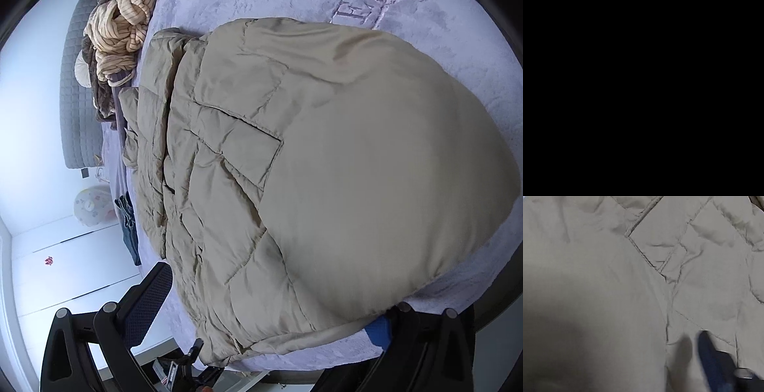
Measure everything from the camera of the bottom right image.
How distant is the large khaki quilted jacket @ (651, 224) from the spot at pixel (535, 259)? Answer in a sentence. The estimated distance from the large khaki quilted jacket @ (651, 224) to the spot at pixel (535, 259) is 0.086m.
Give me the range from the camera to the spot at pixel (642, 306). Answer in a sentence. The camera is separated from the spot at pixel (642, 306) by 0.106m.
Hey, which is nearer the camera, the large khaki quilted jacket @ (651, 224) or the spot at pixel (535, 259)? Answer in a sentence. Measured from the camera, the closer of the large khaki quilted jacket @ (651, 224) and the spot at pixel (535, 259) is the spot at pixel (535, 259).
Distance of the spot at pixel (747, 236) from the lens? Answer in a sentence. Looking through the camera, the spot at pixel (747, 236) is about 0.203m away.
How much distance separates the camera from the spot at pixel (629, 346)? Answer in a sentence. The spot at pixel (629, 346) appears at a camera distance of 0.088m.
